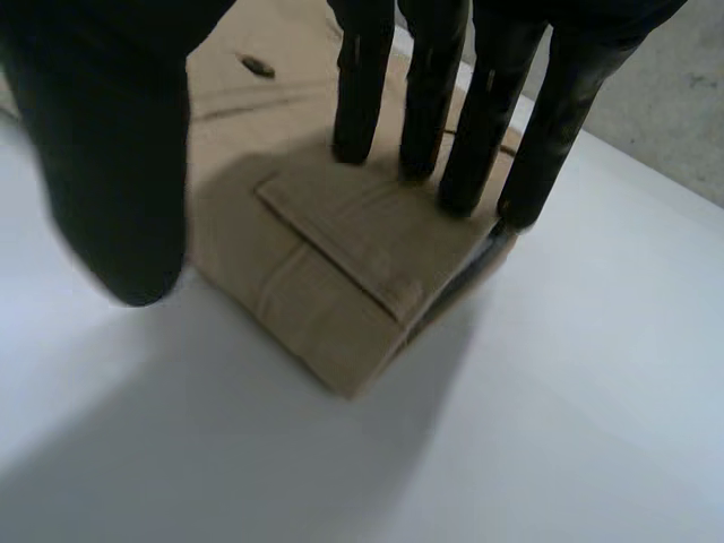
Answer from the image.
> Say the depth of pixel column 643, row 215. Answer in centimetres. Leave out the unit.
47.4
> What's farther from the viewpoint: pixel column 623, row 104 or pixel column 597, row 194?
pixel column 623, row 104
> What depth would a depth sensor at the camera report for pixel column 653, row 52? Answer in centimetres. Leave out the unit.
53.3
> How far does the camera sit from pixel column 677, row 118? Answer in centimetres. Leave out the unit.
55.1
